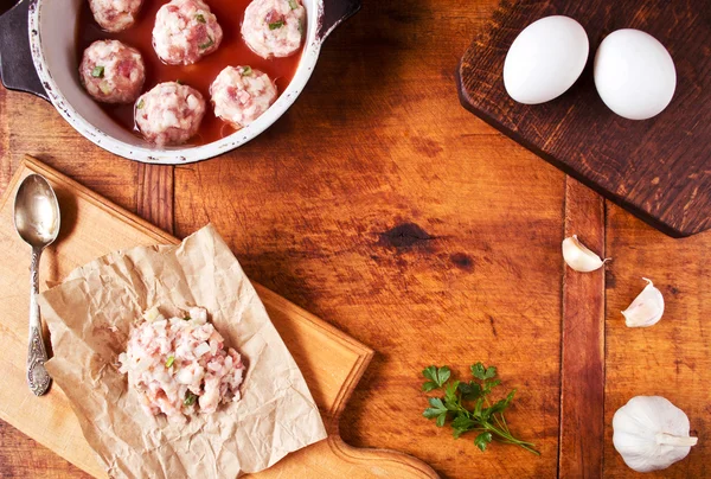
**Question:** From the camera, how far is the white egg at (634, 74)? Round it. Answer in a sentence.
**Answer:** Its depth is about 24 inches.

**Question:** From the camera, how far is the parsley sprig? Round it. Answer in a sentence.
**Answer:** Its depth is about 27 inches.

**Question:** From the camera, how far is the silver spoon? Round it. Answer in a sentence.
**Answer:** Its depth is about 26 inches.

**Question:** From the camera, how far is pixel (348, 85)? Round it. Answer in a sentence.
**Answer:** Its depth is about 27 inches.

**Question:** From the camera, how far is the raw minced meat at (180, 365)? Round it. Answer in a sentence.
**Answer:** Its depth is about 25 inches.

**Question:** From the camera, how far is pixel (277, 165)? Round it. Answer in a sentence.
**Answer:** Its depth is about 27 inches.

